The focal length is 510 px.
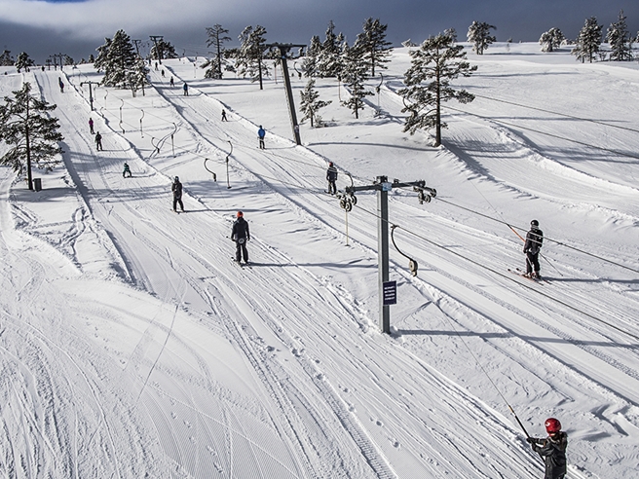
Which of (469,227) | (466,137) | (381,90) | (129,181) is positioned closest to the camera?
(469,227)

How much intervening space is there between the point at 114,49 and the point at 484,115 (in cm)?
4449

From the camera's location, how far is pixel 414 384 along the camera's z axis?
956cm

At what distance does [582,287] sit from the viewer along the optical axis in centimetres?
1371

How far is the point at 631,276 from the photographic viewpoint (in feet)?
47.5

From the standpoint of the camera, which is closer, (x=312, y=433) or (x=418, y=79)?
(x=312, y=433)

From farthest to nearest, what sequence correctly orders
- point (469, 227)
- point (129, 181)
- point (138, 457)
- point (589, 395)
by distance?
point (129, 181) > point (469, 227) > point (589, 395) > point (138, 457)

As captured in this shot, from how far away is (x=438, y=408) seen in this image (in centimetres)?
883

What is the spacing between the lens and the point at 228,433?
8.18 meters

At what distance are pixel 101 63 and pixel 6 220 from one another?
195ft

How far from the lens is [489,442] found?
800 centimetres

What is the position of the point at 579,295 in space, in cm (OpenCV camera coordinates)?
(664, 144, 1322)

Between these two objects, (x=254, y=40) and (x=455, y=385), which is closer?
(x=455, y=385)

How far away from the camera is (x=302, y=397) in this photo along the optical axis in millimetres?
9128

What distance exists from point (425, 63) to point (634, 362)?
26.9 meters

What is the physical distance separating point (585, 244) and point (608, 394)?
9554 millimetres

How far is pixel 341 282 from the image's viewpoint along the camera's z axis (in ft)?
45.9

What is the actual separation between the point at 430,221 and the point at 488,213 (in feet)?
10.5

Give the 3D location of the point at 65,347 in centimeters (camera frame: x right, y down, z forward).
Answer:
(-540, 229, 1076)

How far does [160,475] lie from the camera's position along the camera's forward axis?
7.25m

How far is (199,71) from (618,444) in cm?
7959

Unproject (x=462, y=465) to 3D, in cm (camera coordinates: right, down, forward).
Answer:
(209, 332, 754)

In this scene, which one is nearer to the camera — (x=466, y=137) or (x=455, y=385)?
(x=455, y=385)
